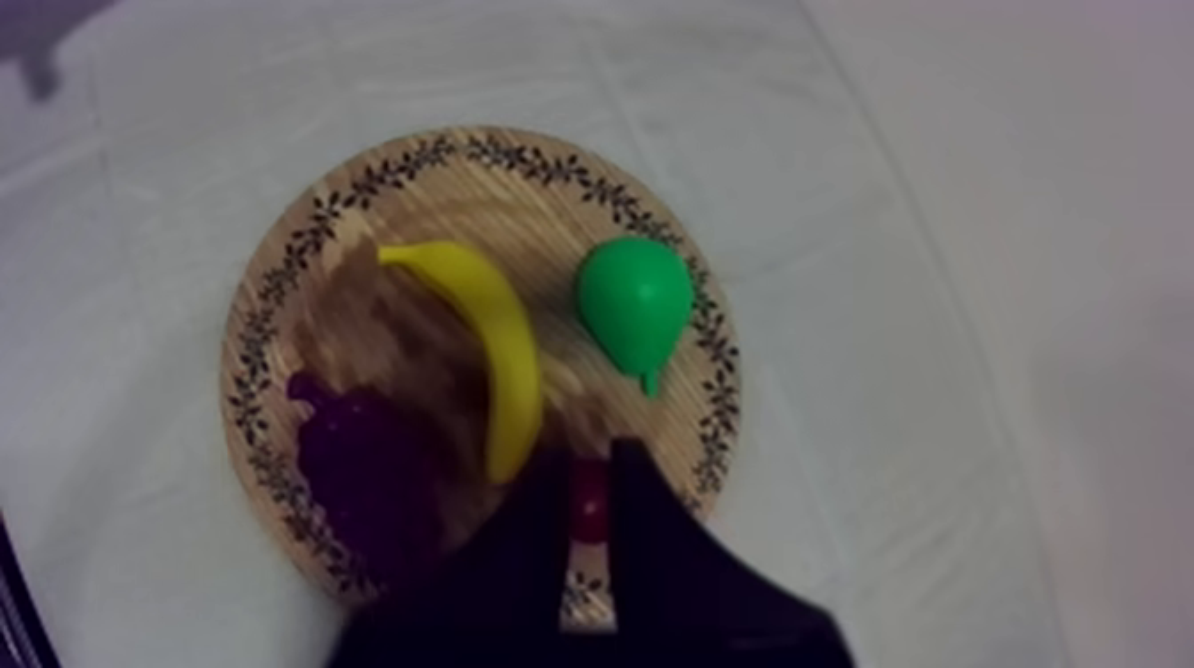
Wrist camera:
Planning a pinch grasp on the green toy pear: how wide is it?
6.2 centimeters.

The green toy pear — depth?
36.2 centimeters.

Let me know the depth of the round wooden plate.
36.3 centimeters.

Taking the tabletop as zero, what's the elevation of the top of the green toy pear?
6.0 centimeters.

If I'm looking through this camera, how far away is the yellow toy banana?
36.4 centimeters.

